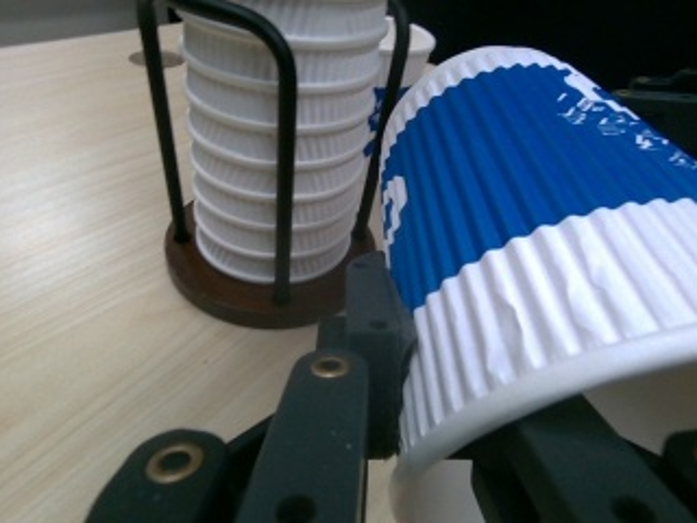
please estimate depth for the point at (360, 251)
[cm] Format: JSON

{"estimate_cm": 24.4}

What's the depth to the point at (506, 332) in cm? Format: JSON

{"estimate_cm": 6.8}

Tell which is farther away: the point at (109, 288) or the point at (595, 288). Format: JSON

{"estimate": "point at (109, 288)"}

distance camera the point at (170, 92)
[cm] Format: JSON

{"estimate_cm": 39.1}

